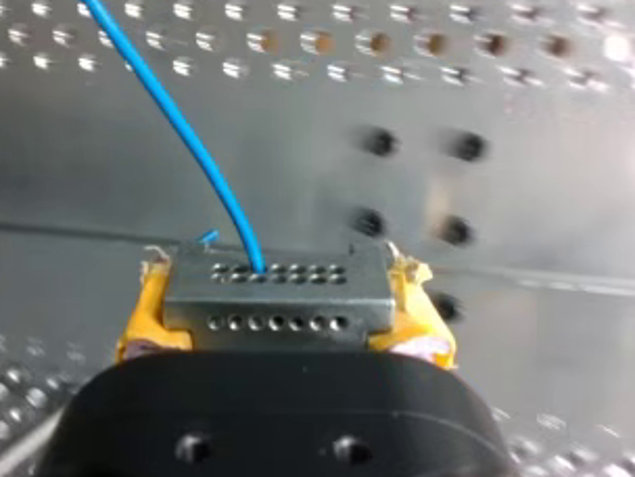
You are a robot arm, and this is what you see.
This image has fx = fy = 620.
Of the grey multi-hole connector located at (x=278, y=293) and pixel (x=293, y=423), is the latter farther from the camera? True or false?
false
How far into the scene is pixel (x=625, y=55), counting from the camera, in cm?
~21.4 centimetres
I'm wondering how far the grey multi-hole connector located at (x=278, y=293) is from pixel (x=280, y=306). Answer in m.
~0.003 metres
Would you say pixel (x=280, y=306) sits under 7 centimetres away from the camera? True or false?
false
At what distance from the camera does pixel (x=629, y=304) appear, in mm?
~231 millimetres
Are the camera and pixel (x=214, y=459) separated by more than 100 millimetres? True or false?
false
